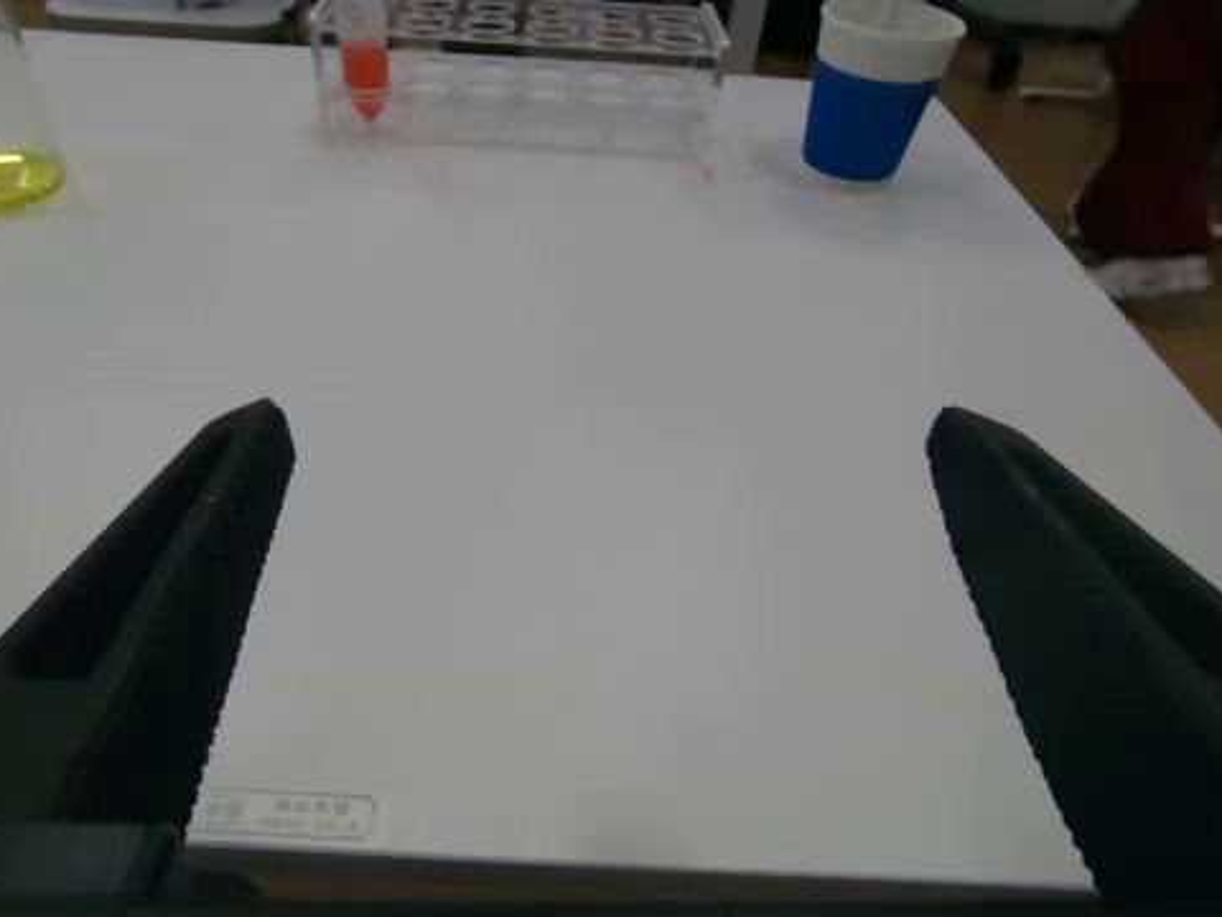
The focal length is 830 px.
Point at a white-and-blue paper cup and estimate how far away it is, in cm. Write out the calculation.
Pixel: (892, 39)
Opposite edges: (815, 81), (931, 98)
Span in pixels = √((931 − 815)² + (98 − 81)²) = 117 px
Real span ≈ 6.4 cm
Depth = focal length × real span / span in pixels = 830 × 6.4 / 117 = 45.4 cm
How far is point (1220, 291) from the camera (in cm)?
184.7
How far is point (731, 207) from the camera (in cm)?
47.5
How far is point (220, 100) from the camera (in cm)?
54.6
